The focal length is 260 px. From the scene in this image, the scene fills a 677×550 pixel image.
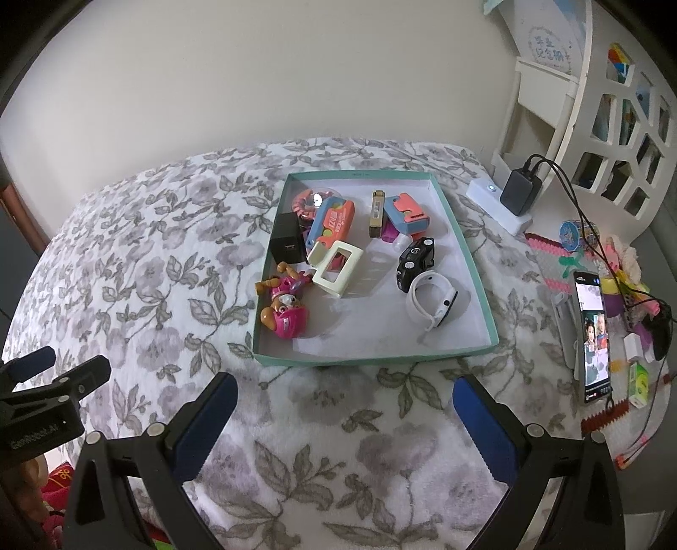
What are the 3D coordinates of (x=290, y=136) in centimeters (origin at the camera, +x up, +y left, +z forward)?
(37.0, 12.1, 50.3)

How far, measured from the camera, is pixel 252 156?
468 millimetres

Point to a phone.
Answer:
(593, 334)

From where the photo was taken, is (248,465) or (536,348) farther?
(536,348)

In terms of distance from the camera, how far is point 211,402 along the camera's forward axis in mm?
83

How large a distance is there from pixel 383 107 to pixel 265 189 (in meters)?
0.320

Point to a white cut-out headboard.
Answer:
(614, 127)

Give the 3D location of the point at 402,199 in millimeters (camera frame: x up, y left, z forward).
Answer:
(127, -76, 312)

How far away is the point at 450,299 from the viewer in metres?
0.231

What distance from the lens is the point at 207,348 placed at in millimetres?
245

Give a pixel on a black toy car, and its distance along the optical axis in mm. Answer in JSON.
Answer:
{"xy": [416, 262], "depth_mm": 260}

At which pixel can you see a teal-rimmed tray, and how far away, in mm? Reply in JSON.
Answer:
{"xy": [466, 256], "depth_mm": 278}

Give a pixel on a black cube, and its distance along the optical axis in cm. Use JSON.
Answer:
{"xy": [288, 244], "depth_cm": 27.8}

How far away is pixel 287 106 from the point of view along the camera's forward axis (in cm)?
44.8

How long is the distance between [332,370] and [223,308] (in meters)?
0.142

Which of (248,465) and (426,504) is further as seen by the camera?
(248,465)

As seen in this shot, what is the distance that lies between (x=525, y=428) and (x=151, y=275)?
0.425m

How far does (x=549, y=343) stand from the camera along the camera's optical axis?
236 mm

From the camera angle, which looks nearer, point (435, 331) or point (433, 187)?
point (435, 331)

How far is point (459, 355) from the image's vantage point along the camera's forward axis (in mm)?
226

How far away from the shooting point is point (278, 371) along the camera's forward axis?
235mm

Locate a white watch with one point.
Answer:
(432, 306)

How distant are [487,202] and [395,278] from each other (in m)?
0.225
